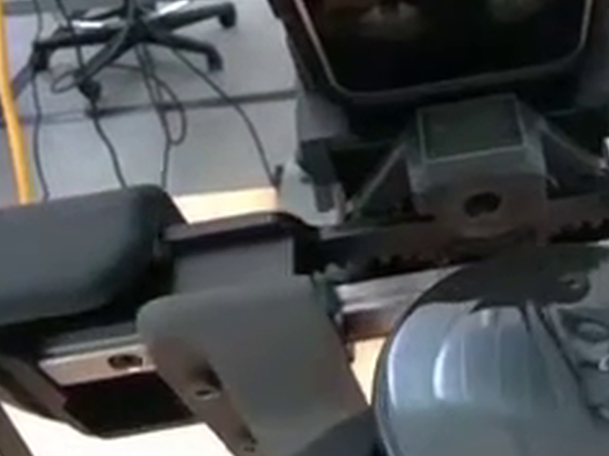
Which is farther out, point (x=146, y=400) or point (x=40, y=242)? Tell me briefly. Probably point (x=146, y=400).
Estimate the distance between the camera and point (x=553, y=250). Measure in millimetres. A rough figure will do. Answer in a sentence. Point (x=553, y=250) sits about 100 millimetres away.
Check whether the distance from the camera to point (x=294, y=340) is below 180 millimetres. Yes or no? yes
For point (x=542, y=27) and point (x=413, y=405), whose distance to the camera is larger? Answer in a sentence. That's point (x=542, y=27).
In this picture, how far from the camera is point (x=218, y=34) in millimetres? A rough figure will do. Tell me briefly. Depth: 3183 millimetres.
